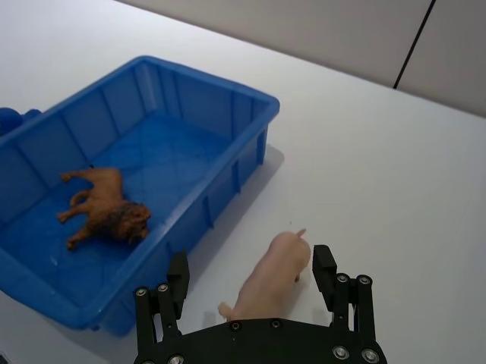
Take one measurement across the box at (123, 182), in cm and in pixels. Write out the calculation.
True size ≈ 18.2 cm
Edge pixels: (38, 115), (198, 241)
Size in pixels = √((198 − 38)² + (241 − 115)²) = 204 px
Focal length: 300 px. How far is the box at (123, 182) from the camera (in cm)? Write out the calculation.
Depth = focal length × true size / size in pixels = 300 × 18.2 / 204 = 26.8 cm
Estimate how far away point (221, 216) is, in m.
0.28
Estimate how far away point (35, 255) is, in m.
0.25
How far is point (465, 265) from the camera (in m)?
0.25
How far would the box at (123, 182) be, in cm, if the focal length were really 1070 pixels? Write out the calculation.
Depth = focal length × true size / size in pixels = 1070 × 18.2 / 204 = 95.5 cm
